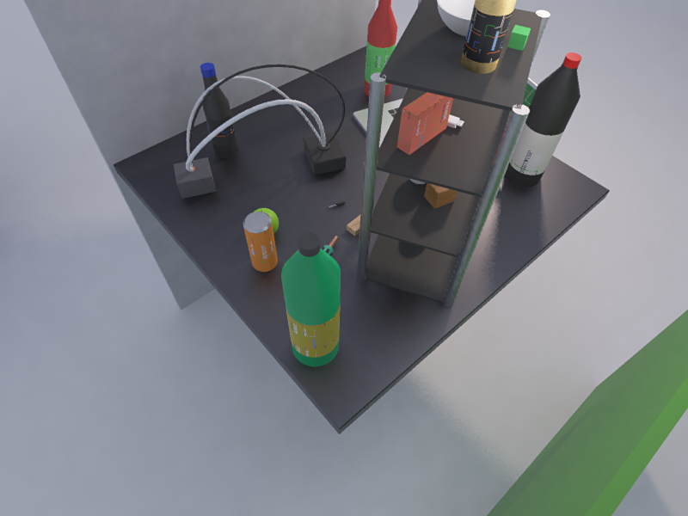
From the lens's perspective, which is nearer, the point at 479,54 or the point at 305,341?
the point at 479,54

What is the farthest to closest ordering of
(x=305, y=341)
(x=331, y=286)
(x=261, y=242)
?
(x=261, y=242) → (x=305, y=341) → (x=331, y=286)

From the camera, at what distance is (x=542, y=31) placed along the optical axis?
28.92 inches

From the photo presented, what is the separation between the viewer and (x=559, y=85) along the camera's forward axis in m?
0.95

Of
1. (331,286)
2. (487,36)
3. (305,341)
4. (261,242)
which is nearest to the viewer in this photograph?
(487,36)

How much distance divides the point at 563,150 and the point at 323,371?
6.310 ft

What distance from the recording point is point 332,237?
1046mm

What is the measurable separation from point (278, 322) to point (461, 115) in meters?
0.50

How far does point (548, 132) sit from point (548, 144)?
0.120ft

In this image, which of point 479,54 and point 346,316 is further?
point 346,316

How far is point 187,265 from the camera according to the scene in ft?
5.22

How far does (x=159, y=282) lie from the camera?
1.79m

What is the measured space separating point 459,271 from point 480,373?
0.88m

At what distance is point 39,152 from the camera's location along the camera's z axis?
2201 mm

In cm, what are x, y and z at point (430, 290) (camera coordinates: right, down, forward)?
(17.4, 6.5, 96.4)

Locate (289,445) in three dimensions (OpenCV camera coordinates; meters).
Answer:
(-0.166, 0.571, 1.452)

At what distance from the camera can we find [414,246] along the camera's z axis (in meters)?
1.03

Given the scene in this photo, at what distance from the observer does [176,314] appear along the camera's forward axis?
5.621ft

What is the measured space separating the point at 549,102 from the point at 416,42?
1.441 ft

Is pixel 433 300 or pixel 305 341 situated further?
pixel 433 300

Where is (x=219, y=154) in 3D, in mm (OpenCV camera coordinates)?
(-308, -257, 1183)

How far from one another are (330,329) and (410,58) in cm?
42.3

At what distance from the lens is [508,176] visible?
1.16 m
